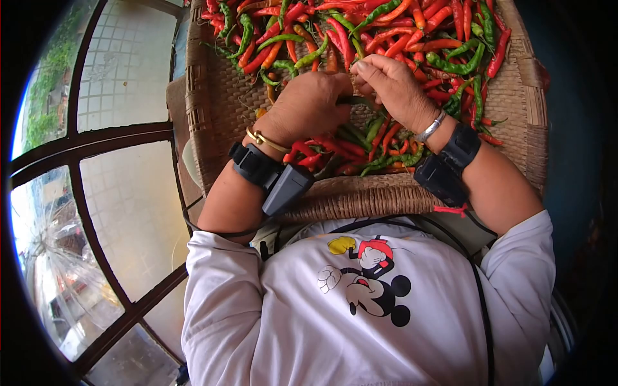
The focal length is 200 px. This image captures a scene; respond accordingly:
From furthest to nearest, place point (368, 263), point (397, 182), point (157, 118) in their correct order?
point (157, 118), point (397, 182), point (368, 263)

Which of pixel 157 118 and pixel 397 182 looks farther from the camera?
pixel 157 118

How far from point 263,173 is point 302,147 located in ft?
0.383

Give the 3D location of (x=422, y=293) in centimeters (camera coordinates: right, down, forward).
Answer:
(10.7, 10.4, 15.4)

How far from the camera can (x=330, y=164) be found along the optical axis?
331 mm

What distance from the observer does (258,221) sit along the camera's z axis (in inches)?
9.44

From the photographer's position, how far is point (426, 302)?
14.4cm

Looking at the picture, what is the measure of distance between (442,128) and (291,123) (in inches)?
6.54

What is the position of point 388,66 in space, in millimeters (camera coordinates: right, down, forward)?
(85, -138, 184)

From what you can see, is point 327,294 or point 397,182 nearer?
point 327,294

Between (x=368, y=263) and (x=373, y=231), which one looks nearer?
(x=368, y=263)

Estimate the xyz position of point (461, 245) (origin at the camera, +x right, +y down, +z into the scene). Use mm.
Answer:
(227, 90, 234)

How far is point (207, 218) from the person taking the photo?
0.747 feet

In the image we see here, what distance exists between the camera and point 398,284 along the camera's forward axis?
0.569ft

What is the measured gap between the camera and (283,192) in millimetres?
223

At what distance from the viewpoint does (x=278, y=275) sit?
206 mm

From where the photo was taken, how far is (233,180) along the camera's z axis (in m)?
0.216

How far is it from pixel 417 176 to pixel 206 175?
0.297 metres

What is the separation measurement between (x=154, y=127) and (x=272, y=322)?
1164mm

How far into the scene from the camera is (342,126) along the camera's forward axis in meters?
0.309

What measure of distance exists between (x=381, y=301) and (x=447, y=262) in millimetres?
93

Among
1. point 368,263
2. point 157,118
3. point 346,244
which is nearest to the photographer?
point 368,263

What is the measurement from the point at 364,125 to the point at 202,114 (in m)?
0.271
